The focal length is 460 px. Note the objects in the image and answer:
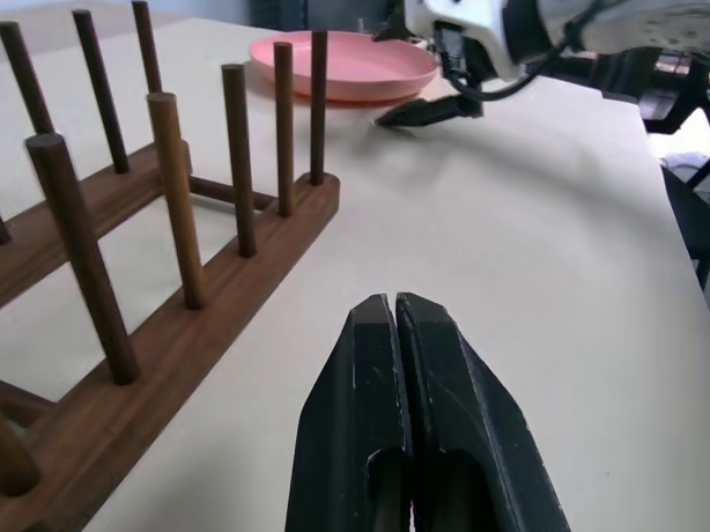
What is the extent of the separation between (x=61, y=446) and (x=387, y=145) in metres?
0.292

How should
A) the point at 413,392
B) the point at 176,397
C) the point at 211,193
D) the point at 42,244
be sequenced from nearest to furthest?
the point at 413,392, the point at 176,397, the point at 42,244, the point at 211,193

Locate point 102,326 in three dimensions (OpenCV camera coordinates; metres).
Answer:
(-0.073, 0.018, 0.131)

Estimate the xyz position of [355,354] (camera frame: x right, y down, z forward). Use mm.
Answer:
(0, 14, 72)

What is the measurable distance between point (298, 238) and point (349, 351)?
16.0 centimetres

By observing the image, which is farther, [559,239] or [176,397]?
[559,239]

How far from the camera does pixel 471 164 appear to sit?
338mm

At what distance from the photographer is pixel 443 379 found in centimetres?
6.8

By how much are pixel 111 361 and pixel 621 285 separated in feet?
0.785

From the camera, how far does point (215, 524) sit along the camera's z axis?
0.425 feet

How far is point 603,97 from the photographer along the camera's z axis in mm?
508

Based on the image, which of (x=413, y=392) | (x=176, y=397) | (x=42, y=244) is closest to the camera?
(x=413, y=392)

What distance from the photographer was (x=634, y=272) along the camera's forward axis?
0.251 meters

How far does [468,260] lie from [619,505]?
0.426 feet

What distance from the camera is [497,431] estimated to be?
6.2 centimetres

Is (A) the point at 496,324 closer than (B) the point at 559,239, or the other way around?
(A) the point at 496,324

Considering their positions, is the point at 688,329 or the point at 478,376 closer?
the point at 478,376

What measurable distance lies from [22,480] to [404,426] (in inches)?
4.40

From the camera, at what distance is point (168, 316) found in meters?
0.169

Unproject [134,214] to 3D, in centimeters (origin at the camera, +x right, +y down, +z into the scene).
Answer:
(-12.5, -2.9, 25.6)

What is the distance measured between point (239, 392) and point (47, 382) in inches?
2.75

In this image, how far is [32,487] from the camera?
116 mm

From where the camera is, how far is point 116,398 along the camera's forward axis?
140mm
